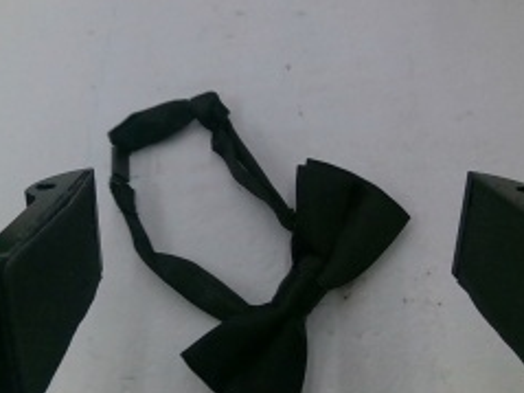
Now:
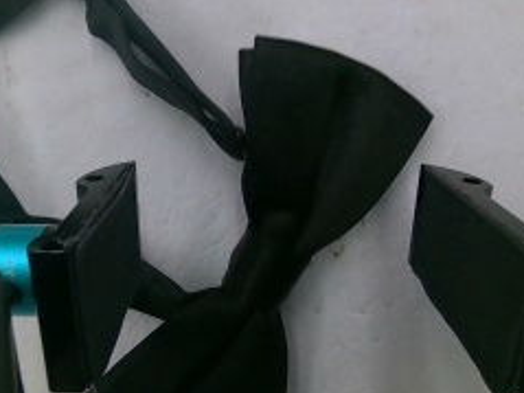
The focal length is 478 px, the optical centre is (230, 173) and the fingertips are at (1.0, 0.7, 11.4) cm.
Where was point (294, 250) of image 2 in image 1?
[317, 282]
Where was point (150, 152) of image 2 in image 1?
[236, 222]
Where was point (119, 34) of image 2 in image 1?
[230, 152]
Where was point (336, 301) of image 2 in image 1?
[342, 328]
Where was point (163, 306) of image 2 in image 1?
[226, 312]
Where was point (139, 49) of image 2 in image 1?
[240, 162]
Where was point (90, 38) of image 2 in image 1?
[211, 152]
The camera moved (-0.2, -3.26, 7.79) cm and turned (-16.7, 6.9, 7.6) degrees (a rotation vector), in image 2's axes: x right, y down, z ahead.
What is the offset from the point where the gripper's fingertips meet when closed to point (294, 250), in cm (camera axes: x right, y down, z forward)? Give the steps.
Match in image 1: (317, 282)
Lens distortion: small
Without the rotation = (317, 282) rotated by (16.7, -6.9, -7.6) degrees = (261, 132)
Parallax in y = 132 - 250 = -118 px
Pixels from centre = 132 - 173 = -41 px
Depth = (focal length · move down - pixels from centre · move ahead) / parallax = (478 · (-3.26) - (-41) · 7.79) / (-118) = (-1558.28 - (-319.39)) / (-118) = -1238.89 / (-118) = 10.5 cm
Right of the camera = (x - centre x) · depth / focal length = (294 - 230) · 10.5 / 478 = 1.4 cm
Down from the camera = (y - centre y) · depth / focal length = (250 - 173) · 10.5 / 478 = 1.7 cm
Offset = (right, down, depth) - fingertips = (1.4, 1.7, 10.5) - (1.0, 0.7, 11.4) = (0.4, 1.0, -0.9) cm
Between the fingers? yes
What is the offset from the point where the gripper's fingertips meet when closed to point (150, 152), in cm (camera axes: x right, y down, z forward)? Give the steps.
Match in image 1: (236, 222)
Lens distortion: small
Without the rotation = (236, 222) rotated by (16.7, -6.9, -7.6) degrees = (175, 84)
Parallax in y = 84 - 152 = -68 px
Pixels from centre = 84 - 173 = -89 px
Depth = (focal length · move down - pixels from centre · move ahead) / parallax = (478 · (-3.26) - (-89) · 7.79) / (-68) = (-1558.28 - (-693.31)) / (-68) = -864.97 / (-68) = 12.7 cm
Right of the camera = (x - centre x) · depth / focal length = (150 - 230) · 12.7 / 478 = -2.1 cm
Down from the camera = (y - centre y) · depth / focal length = (152 - 173) · 12.7 / 478 = -0.6 cm
Offset = (right, down, depth) - fingertips = (-2.1, -0.6, 12.7) - (1.0, 0.7, 11.4) = (-3.1, -1.3, 1.3) cm
Between the fingers? no
